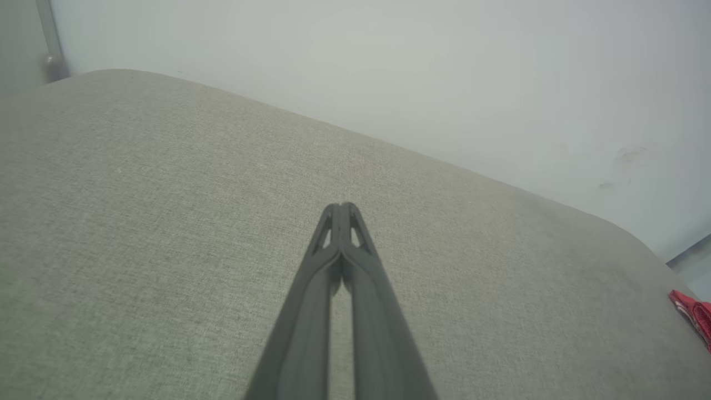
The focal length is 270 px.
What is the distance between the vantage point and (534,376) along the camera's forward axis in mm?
216

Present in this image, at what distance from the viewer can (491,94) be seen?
1.975 ft

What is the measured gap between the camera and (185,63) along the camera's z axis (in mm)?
598

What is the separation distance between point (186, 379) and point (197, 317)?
1.37 inches

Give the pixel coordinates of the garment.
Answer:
(694,313)

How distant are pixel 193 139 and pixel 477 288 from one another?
342 mm

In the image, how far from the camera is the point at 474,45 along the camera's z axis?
0.547 m

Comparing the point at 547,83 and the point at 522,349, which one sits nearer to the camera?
the point at 522,349

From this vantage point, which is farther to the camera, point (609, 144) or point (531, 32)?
point (609, 144)

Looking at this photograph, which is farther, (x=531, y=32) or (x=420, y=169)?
(x=531, y=32)

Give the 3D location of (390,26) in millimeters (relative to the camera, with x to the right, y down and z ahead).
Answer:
(71, -325, 533)

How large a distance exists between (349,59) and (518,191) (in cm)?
42.6

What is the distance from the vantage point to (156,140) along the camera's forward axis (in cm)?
28.4

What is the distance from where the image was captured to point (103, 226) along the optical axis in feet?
0.641

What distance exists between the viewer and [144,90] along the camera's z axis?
1.213ft

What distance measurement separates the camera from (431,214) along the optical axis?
1.087 ft

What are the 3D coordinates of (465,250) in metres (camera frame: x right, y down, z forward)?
(0.124, 0.066, 0.301)

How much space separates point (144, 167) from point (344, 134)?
0.286m
